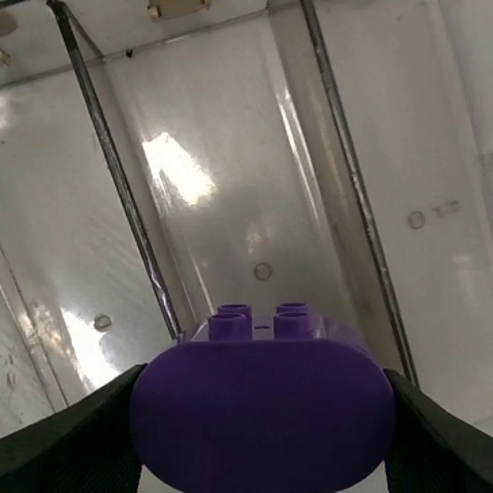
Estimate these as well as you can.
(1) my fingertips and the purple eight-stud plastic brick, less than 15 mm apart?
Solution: no
